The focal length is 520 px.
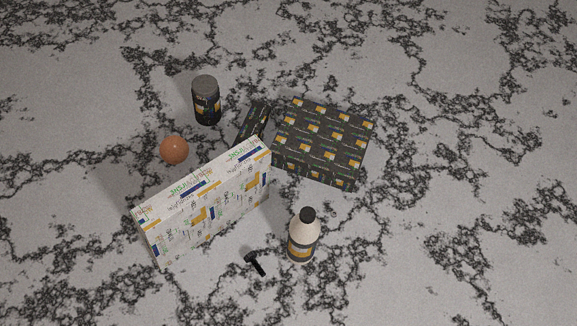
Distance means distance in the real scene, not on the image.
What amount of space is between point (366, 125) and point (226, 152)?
0.378 meters

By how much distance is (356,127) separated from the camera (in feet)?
3.948

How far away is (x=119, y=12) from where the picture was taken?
1.437m

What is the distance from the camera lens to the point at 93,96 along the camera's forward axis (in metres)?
1.280

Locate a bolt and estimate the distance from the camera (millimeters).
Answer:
(252, 259), 1061 millimeters

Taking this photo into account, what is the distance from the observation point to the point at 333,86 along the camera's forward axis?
1344mm

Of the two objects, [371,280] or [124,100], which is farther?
[124,100]

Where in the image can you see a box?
(204,202)

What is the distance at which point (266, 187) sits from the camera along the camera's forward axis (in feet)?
3.627

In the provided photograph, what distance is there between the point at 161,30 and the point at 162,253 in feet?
2.254

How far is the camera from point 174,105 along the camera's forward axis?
1280mm

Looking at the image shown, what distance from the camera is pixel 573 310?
1.067m

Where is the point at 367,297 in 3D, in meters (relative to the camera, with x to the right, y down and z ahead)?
(0.162, 0.276, 1.053)

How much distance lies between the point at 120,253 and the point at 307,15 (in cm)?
83.8

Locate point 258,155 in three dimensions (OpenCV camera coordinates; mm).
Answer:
(-58, -15, 989)

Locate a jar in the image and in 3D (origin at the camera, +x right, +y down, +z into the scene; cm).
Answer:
[206, 100], at (-18.5, -14.2, 116.1)

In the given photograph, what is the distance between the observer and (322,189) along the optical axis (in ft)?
3.870

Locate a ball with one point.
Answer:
(174, 149)

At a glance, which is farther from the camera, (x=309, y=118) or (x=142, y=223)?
(x=309, y=118)

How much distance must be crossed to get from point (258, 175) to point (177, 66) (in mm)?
477
